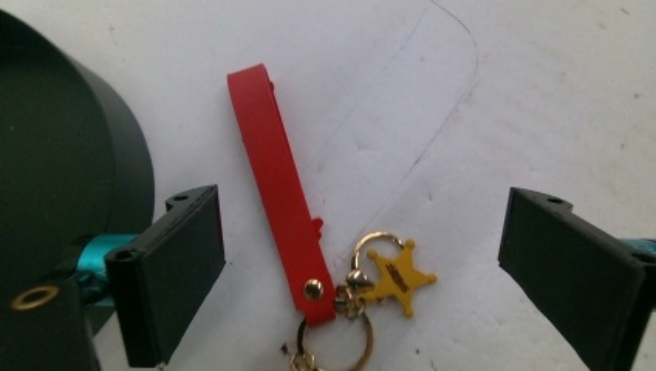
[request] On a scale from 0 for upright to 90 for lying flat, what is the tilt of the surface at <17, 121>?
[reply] 89 degrees
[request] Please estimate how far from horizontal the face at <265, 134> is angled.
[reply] 7 degrees
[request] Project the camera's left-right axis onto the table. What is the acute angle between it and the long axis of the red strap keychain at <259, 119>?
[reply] 71 degrees
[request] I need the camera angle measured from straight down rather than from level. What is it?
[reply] 11 degrees
